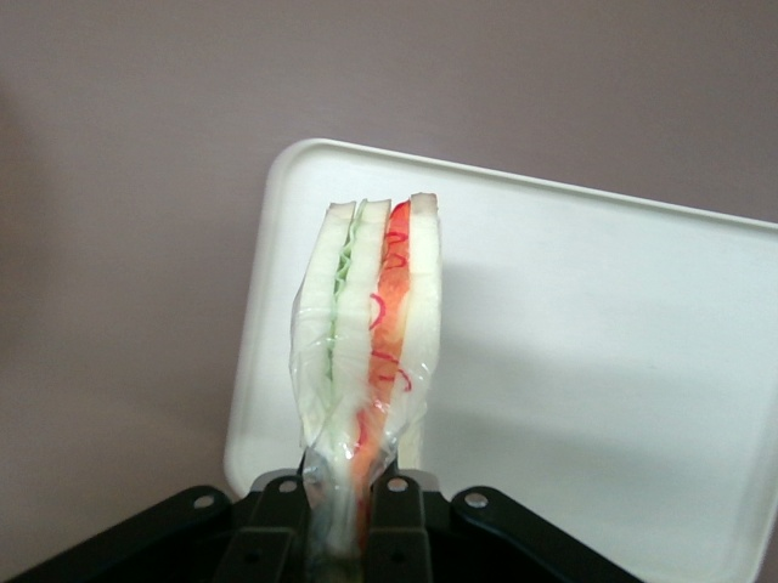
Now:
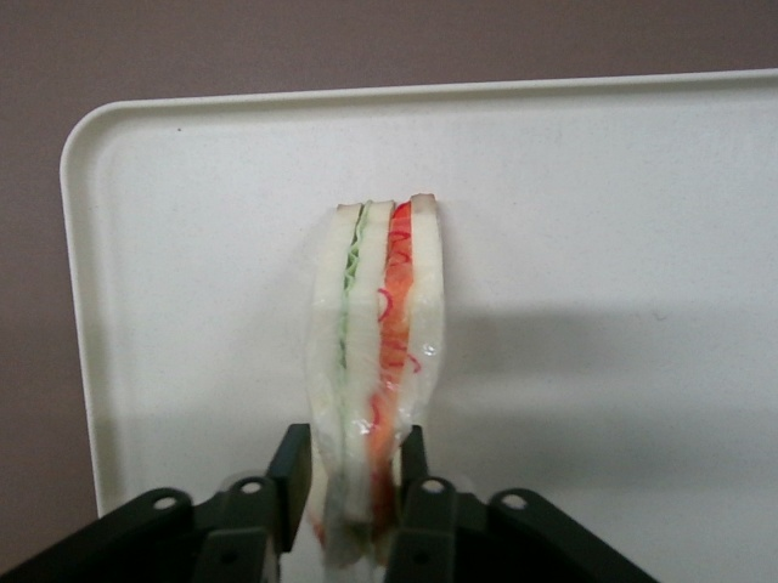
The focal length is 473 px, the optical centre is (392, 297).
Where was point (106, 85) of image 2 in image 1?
[315, 123]
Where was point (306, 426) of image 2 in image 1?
on the gripper
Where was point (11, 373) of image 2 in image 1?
[196, 302]
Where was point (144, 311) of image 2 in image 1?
[302, 281]
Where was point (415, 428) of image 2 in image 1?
on the gripper
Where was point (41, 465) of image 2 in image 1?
[200, 371]
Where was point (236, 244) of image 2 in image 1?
hidden
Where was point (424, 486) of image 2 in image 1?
on the gripper
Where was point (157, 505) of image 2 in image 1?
on the gripper
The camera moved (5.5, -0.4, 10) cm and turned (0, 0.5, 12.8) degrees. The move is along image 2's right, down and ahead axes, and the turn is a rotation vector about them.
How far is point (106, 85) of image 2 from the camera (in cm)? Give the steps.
Same point in image 1: (315, 123)
Lens distortion: small
Without the rotation = (315, 123) rotated by (0, -0.5, -12.8) degrees = (274, 145)
Shift in x = 274 − 106 = 168 px
Pixels from centre = 274 − 392 = -118 px
Depth = (focal length × move right − pixels from centre × move ahead) / shift = (473 × 5.5 − (-118) × 10) / 168 = (2601.5 − (-1180)) / 168 = 3781.5 / 168 = 22.5 cm
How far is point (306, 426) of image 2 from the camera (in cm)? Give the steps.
Same point in image 1: it moves with the camera, so can't triangulate
Depth by eye ≈ 15.5 cm
